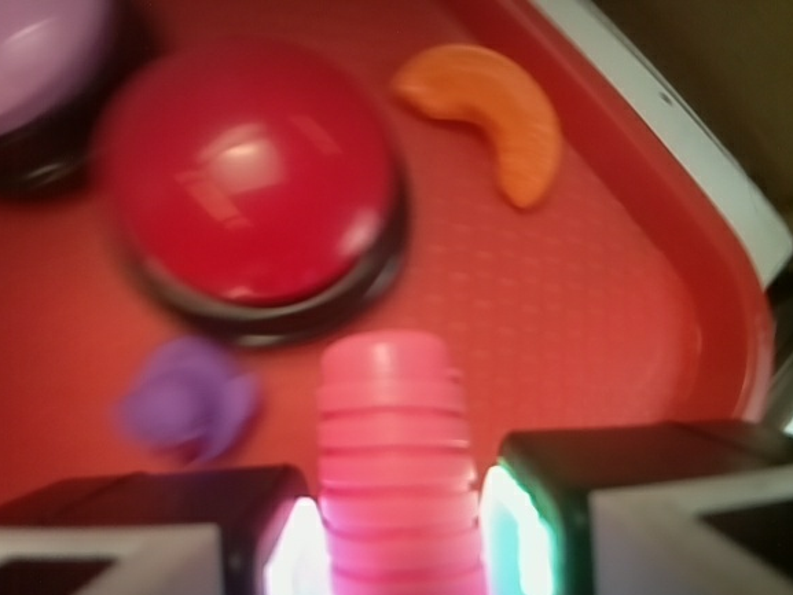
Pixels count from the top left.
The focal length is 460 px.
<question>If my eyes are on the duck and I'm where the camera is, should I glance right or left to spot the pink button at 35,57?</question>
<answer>Left</answer>
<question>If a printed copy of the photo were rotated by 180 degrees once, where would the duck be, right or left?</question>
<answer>Right</answer>
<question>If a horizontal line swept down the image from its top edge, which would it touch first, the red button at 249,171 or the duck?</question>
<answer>The red button</answer>
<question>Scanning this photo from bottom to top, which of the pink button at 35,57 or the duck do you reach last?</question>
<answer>The pink button</answer>
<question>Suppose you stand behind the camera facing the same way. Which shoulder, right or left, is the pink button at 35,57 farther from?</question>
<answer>Right</answer>
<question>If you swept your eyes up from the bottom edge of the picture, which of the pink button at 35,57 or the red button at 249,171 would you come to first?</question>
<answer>The red button</answer>
